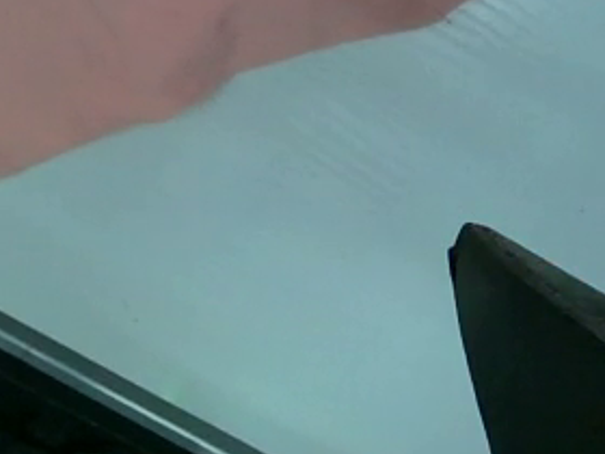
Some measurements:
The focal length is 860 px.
| farthest of the spot at pixel (577, 375) and the spot at pixel (212, 111) | spot at pixel (212, 111) |
| distant one of the spot at pixel (126, 78), the spot at pixel (156, 355) | spot at pixel (156, 355) |
| farther one between the spot at pixel (418, 74) and the spot at pixel (320, 370) | spot at pixel (320, 370) |
| estimated depth of the spot at pixel (498, 83) (meters) | 0.233 |
| measured distance the spot at pixel (212, 111) to the spot at pixel (126, 78) (meters) | 0.028 |
